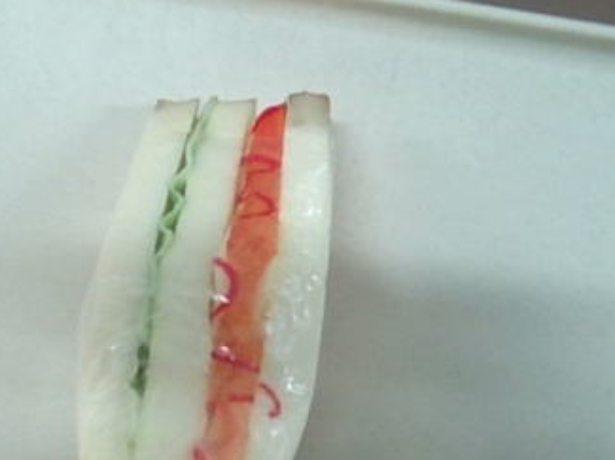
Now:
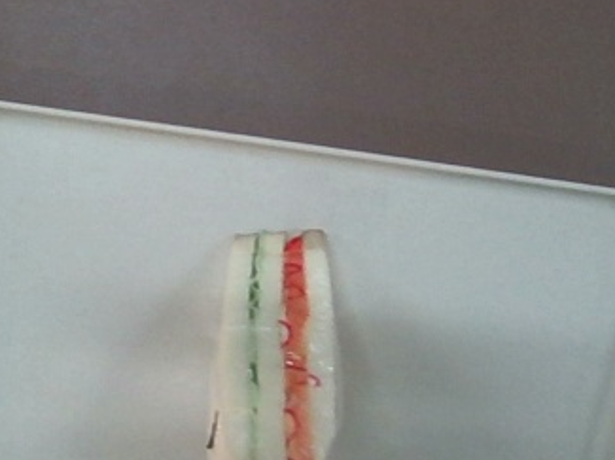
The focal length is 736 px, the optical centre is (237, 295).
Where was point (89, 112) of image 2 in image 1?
out of view
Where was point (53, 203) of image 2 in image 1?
out of view
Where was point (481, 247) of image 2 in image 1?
[560, 162]
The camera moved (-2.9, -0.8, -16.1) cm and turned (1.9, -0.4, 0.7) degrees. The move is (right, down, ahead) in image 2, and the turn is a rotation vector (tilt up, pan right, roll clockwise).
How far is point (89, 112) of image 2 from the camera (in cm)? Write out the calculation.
Match in image 1: out of view, so can't triangulate
Depth by eye ≈ 37.0 cm
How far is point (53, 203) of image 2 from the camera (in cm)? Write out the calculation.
Match in image 1: out of view, so can't triangulate
Depth by eye ≈ 37.7 cm
